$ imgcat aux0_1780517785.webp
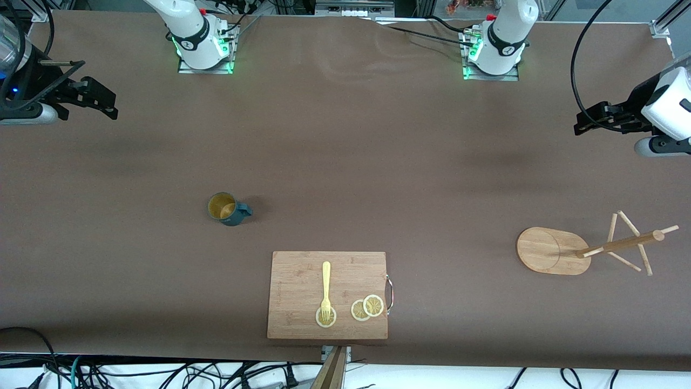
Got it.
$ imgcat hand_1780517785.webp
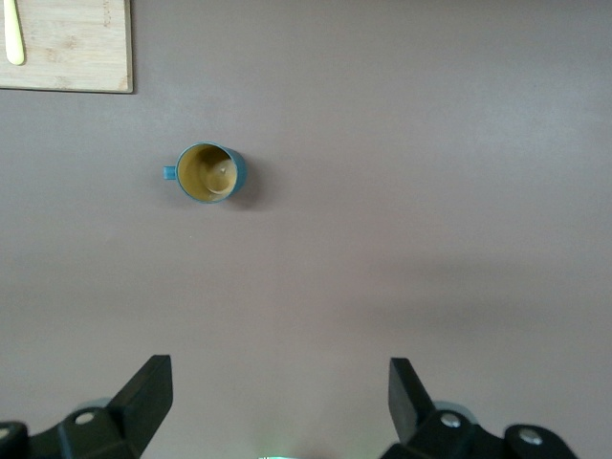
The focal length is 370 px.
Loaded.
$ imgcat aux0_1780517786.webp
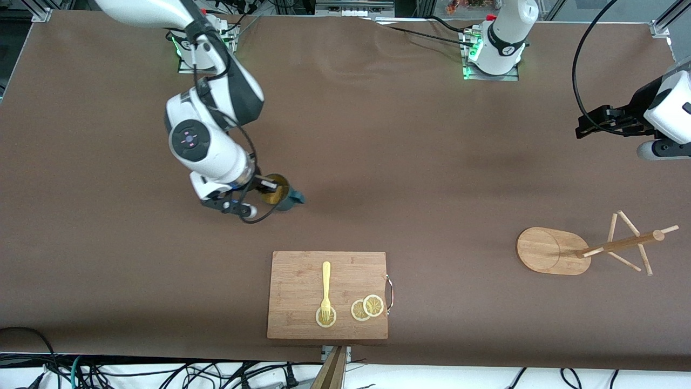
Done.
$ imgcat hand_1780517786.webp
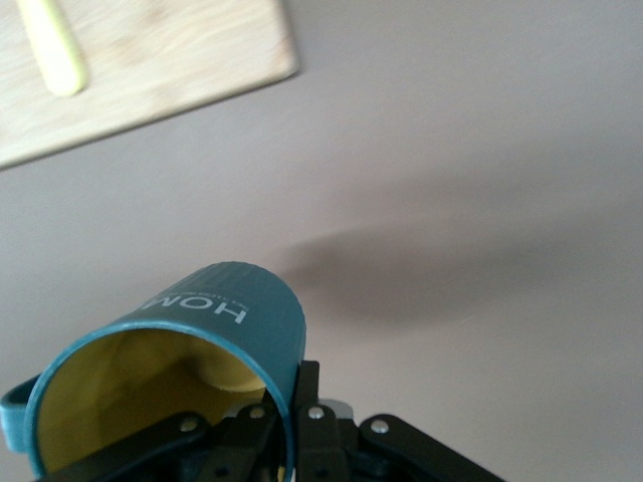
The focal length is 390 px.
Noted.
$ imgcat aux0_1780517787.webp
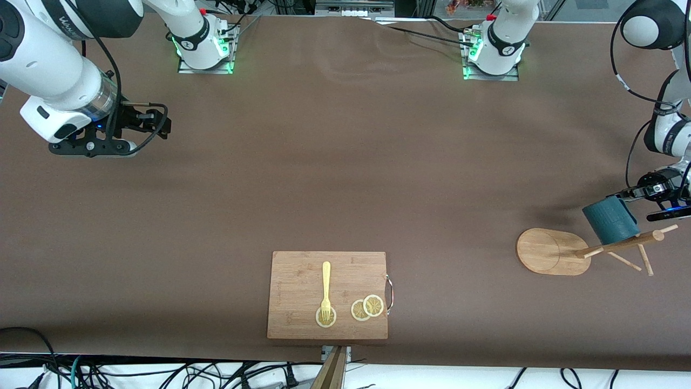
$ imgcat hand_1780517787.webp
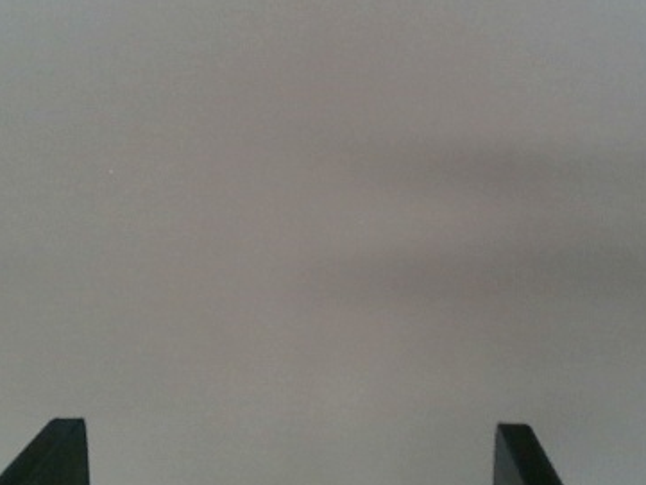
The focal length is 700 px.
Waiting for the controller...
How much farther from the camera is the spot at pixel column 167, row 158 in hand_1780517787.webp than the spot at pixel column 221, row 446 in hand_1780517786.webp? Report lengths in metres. 0.416 m.
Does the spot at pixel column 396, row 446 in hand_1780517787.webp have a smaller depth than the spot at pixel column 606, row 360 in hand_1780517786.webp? No.
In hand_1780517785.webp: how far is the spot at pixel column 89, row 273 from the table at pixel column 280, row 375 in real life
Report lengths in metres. 0.368 m.
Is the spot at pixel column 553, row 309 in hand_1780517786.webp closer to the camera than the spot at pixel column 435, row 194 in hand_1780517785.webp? Yes.
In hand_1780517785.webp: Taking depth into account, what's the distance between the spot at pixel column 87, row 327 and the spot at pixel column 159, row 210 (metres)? 0.246 m.
